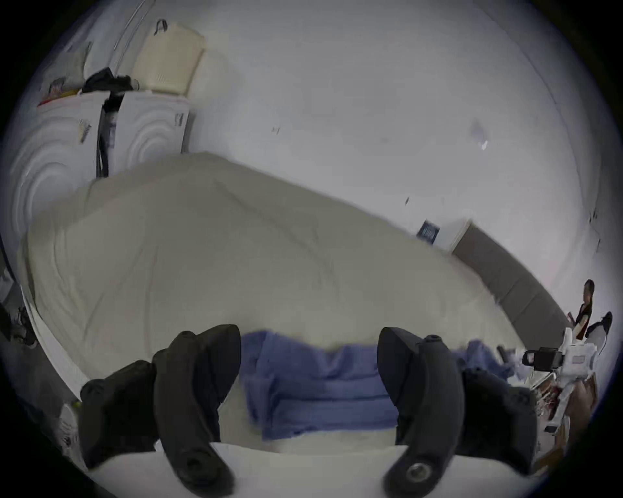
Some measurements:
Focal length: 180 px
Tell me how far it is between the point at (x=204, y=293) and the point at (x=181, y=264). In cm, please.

around 7.9 centimetres

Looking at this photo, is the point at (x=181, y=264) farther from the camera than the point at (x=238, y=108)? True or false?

false

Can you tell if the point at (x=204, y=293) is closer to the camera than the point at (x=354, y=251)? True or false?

true

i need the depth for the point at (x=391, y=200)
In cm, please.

around 114.1 centimetres

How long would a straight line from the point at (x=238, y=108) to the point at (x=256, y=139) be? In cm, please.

around 26.7 centimetres

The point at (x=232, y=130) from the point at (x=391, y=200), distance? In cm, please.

around 116.4 centimetres

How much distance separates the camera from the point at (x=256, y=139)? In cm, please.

around 100.4 centimetres

